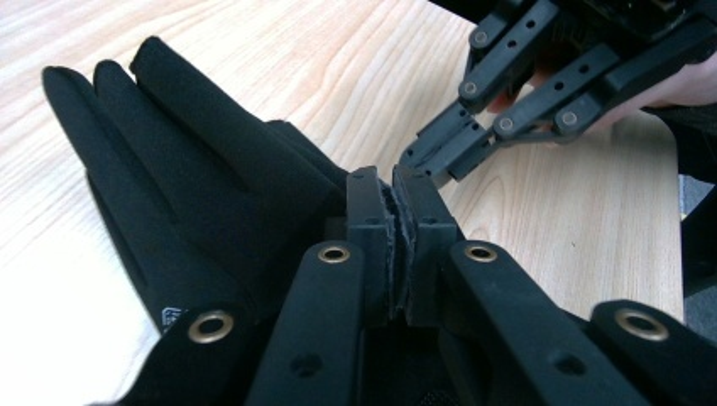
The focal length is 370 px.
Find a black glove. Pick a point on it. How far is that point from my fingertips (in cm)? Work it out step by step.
Where the fingertips would meet: pixel (391, 209), depth ≈ 11.2 cm
Black glove: pixel (217, 188), depth ≈ 17.5 cm
Ahead = object depth - fingertip depth = 17.5 - 11.2 = 6.3 cm
Right of the fingertips ≈ -7.7 cm
Down from the fingertips ≈ -0.9 cm
Distance = sqrt(ahead^2 + right^2 + down^2) = sqrt(6.3^2 + (-7.7)^2 + (-0.9)^2) = 10.0 cm
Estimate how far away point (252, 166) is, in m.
0.18
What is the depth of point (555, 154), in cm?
24.9
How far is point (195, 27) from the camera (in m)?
0.24
